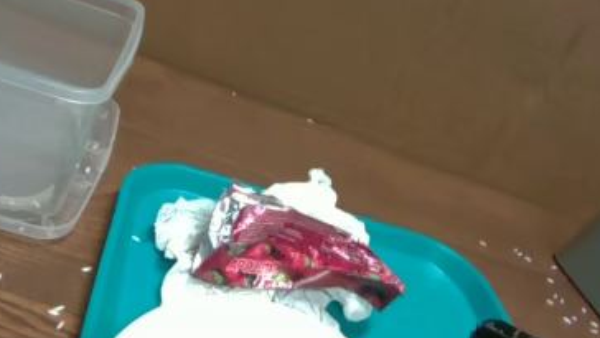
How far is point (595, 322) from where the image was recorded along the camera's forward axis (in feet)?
1.73

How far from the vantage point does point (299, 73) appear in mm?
610

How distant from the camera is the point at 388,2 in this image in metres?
0.57

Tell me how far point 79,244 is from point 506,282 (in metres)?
0.38

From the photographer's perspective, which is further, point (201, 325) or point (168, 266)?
point (168, 266)

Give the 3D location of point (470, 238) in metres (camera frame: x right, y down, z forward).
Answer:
(0.164, 0.068, 0.561)

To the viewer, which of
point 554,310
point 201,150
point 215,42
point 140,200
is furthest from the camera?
point 215,42

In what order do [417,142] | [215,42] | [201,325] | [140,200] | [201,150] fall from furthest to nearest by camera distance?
[417,142] → [215,42] → [201,150] → [140,200] → [201,325]

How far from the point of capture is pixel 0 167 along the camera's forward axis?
0.991 ft

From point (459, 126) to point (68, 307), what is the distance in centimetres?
50.1

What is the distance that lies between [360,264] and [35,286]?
0.19 meters

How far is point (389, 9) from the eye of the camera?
1.897ft

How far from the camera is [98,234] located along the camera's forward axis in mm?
333

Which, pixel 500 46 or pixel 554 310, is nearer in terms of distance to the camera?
pixel 554 310

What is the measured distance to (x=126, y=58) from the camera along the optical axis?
12.41 inches

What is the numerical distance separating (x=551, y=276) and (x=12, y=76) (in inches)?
20.57

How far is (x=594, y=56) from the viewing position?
2.023 feet

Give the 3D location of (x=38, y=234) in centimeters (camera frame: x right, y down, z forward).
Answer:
(-15.8, 4.0, 30.6)

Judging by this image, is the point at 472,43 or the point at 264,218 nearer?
the point at 264,218

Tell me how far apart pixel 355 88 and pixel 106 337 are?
0.43 meters

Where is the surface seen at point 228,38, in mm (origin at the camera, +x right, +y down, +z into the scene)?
(-80, -144, 585)

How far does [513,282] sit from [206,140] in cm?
30.8

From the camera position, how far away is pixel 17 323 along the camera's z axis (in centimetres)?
25.6
